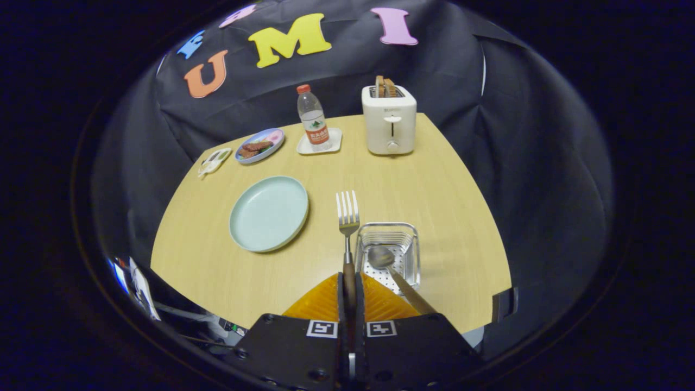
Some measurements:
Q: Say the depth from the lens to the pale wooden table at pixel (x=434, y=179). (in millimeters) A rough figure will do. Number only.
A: 385
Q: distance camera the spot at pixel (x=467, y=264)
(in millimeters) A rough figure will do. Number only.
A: 245
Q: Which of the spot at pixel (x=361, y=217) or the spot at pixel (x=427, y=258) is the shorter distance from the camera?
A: spot at pixel (x=427, y=258)
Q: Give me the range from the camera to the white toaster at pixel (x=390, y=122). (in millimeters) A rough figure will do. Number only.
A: 352
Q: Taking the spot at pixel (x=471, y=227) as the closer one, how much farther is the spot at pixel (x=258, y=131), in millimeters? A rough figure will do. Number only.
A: 474
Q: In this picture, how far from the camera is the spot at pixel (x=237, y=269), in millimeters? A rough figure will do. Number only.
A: 285
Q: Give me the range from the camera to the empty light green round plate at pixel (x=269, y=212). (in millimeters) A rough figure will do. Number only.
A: 373
